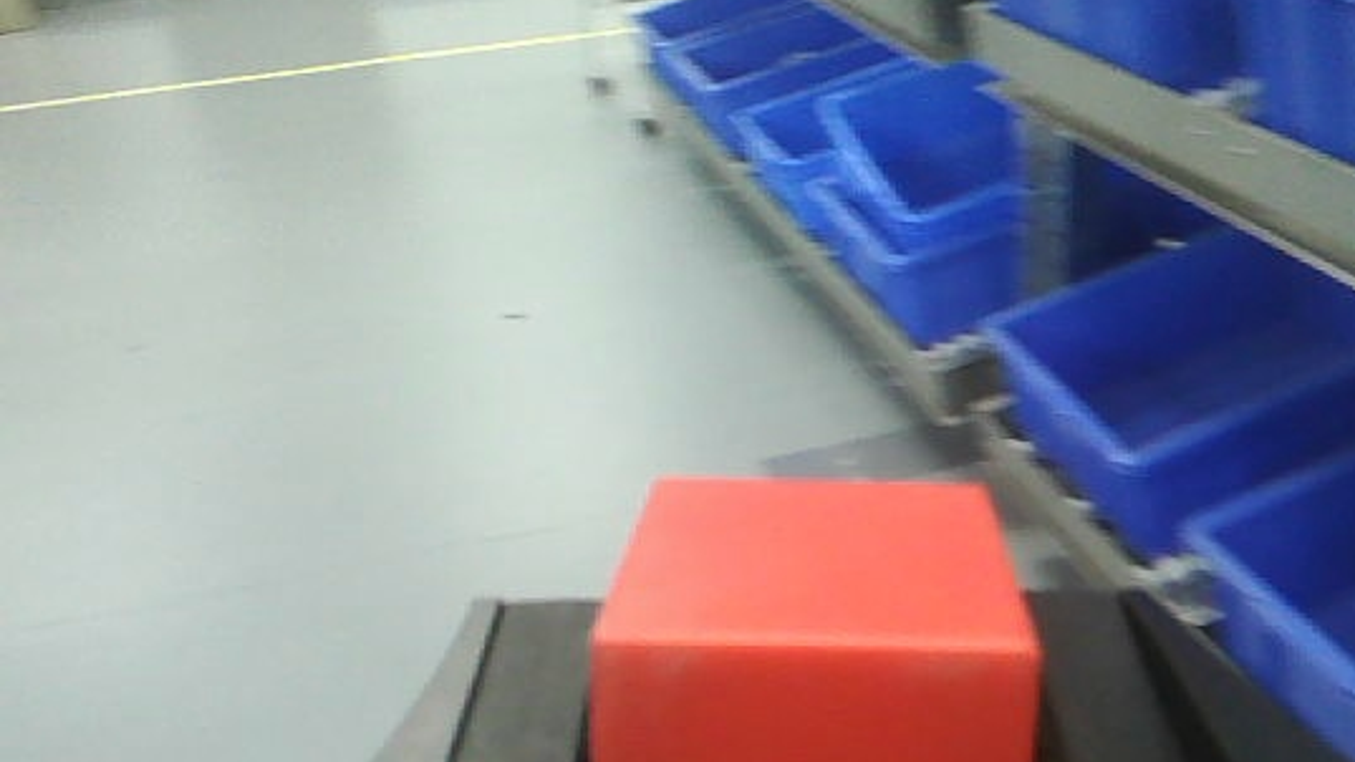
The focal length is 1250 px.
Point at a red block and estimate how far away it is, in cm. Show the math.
Position in the image: (816, 687)
Edge pixels: (591, 734), (1033, 734)
Span in the image = 1033 − 591 = 442 px
True span ≈ 3.3 cm
Distance from the camera = focal length × true span / span in the image = 1250 × 3.3 / 442 = 9.3 cm
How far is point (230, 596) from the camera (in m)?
1.719
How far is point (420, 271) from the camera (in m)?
2.623
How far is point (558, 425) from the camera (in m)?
2.051
